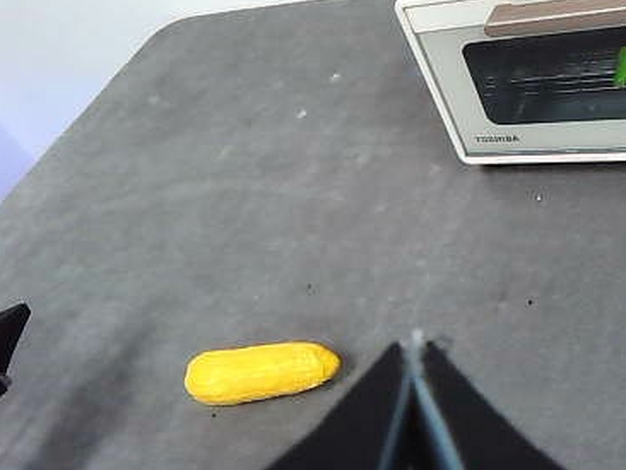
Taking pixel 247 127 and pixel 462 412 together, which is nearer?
pixel 462 412

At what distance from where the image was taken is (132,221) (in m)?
0.91

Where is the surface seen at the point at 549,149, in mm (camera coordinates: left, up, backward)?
(-204, 74, -645)

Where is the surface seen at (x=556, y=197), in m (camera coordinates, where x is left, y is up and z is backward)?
(-0.212, 0.033, -0.654)

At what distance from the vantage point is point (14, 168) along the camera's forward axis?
1.76 meters

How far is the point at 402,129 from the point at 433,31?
0.732 feet

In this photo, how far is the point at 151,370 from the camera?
2.408 feet

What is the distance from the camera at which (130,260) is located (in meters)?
0.86

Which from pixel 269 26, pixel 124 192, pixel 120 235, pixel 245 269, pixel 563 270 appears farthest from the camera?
pixel 269 26

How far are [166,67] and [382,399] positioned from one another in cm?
111.1

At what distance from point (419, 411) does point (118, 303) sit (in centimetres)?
74.3

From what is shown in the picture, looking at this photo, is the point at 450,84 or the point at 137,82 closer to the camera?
the point at 450,84

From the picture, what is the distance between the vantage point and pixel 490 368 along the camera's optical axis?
1.869 ft

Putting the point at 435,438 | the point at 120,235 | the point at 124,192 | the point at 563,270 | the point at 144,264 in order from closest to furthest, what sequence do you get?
the point at 435,438, the point at 563,270, the point at 144,264, the point at 120,235, the point at 124,192

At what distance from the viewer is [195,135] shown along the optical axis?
3.241 feet

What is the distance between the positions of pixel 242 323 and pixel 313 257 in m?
0.09

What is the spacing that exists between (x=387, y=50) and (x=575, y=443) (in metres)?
0.57

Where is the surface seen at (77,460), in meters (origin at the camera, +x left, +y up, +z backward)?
(0.197, -0.191, -0.697)

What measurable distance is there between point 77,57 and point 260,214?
775 millimetres

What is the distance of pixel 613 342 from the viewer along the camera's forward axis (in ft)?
1.76

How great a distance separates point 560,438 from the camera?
1.668 feet

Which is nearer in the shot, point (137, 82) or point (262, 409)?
point (262, 409)

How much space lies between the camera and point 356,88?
0.91 m
